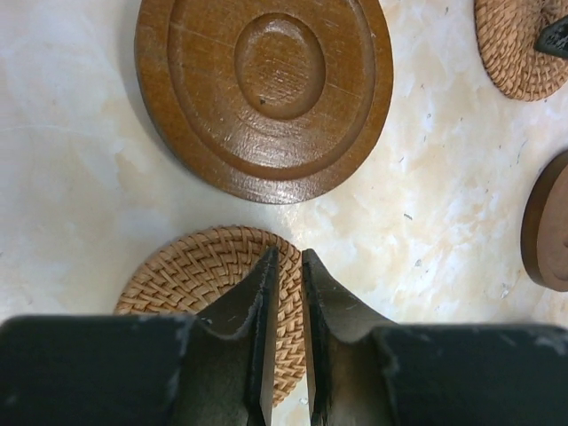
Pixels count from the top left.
* **closer to camera (the point at (18, 44) vs the point at (298, 183)):** point at (18, 44)
* **closest to lens, the dark wooden coaster at (264, 89) or the point at (540, 238):** dark wooden coaster at (264, 89)
* **the tan woven coaster at (204, 266) depth (from camera) (millimetres):** 141
* **distance from the point at (440, 239) to the point at (515, 22) (millimetres):** 130
* **the point at (190, 218) depth (millimetres):** 140
* **the point at (515, 22) depth from viewpoint (millimetres):** 195
* **depth to the point at (440, 239) (millimetres):** 208
